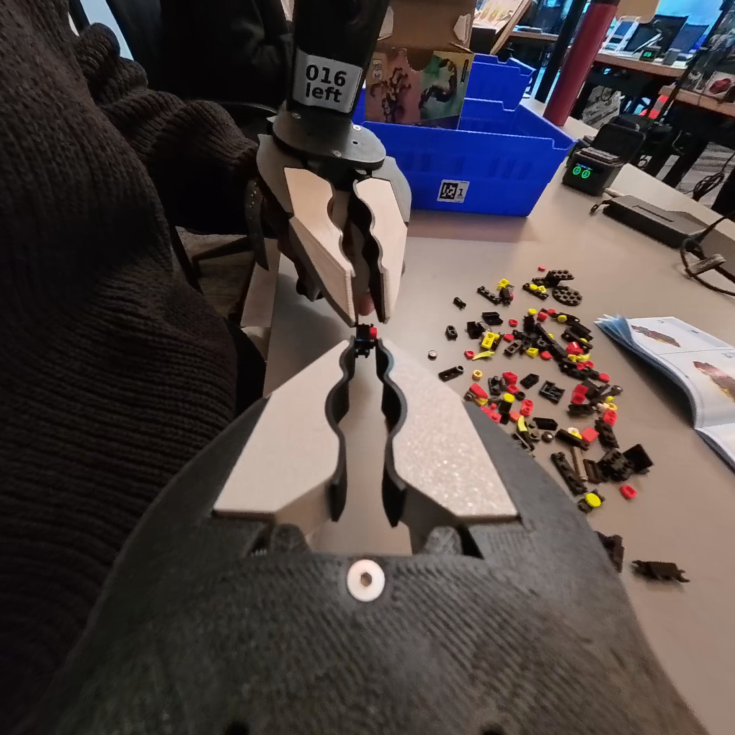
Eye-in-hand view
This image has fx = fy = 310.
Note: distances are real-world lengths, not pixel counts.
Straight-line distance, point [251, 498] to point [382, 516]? About 14.2 cm apart.
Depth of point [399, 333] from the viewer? It's roughly 29.3 cm from the lens.
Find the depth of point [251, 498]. I'd say 6.6 cm.
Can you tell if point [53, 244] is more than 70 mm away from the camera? yes
